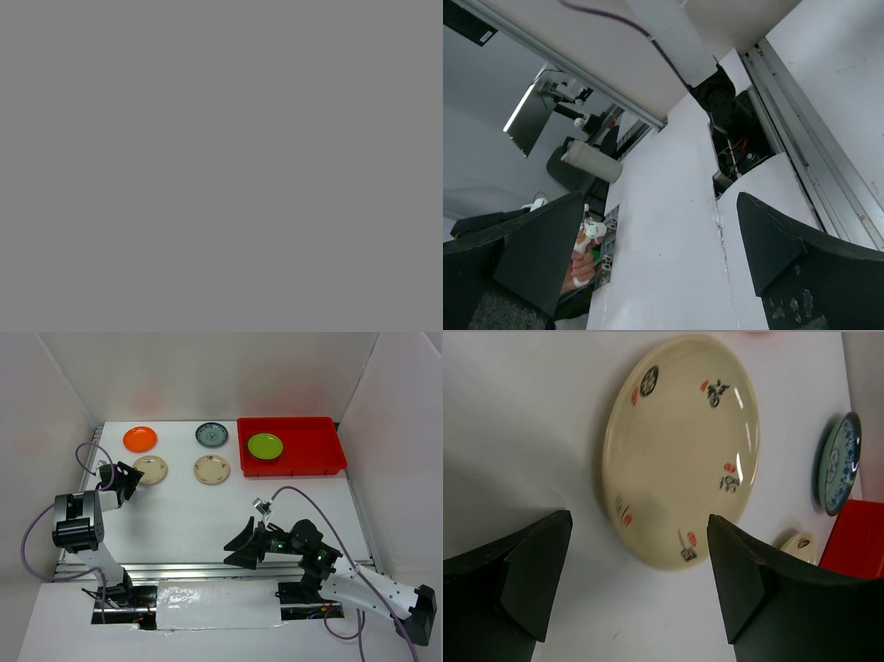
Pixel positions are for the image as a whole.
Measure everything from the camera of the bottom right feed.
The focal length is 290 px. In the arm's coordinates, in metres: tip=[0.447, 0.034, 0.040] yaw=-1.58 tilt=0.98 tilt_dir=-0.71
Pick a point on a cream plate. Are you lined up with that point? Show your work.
Cream plate: at (681, 448)
Spot straight below the gripper: (618, 514)
Offset right in the image: about 0.059 m
Offset up in the image: about 0.033 m
Image right, in the arm's axes = (cos(yaw), sin(yaw)) = (cos(-1.58), sin(-1.58)) = (-0.009, -1.000)
Image up, in the arm's axes = (-sin(yaw), cos(yaw)) = (1.000, -0.009)
Move = offset right * image right + offset up * image up = 0.059 * (-0.009, -1.000) + 0.033 * (1.000, -0.009) = (0.032, -0.059) m
Target = tip + move = (0.447, 0.034) + (0.032, -0.059) = (0.479, -0.025) m
Distance to move = sqrt(0.032^2 + (-0.059)^2) = 0.067 m
Lined up (within 0.02 m)? 0.067 >= 0.02, so no
